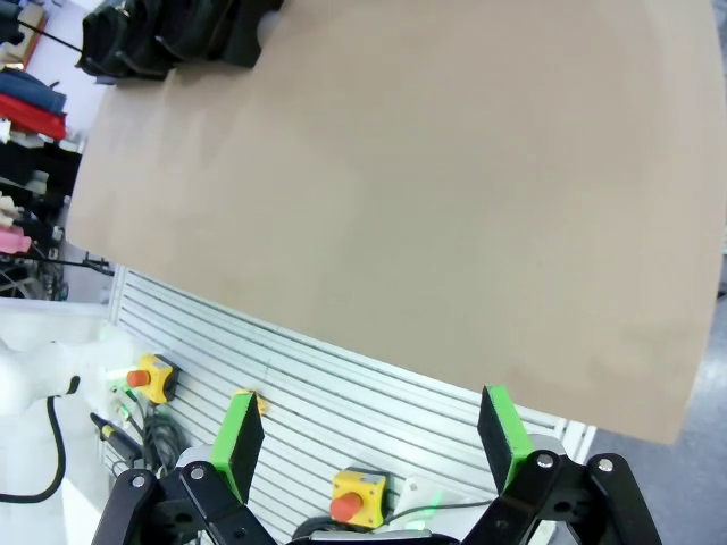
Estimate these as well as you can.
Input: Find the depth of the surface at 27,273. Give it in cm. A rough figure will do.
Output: approximately 268 cm
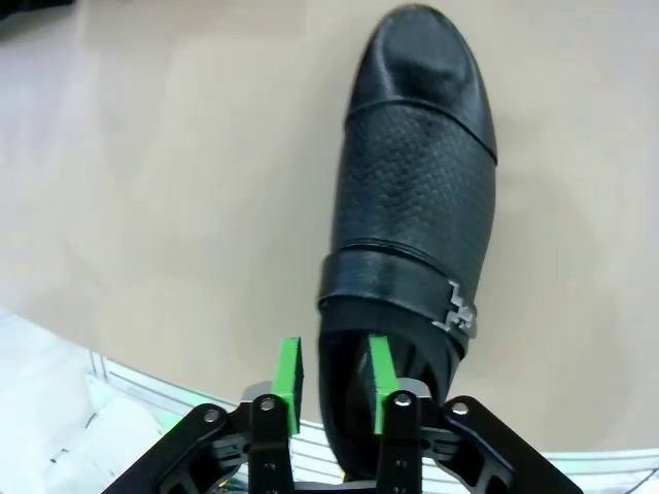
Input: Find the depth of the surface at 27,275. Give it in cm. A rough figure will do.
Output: approximately 35 cm
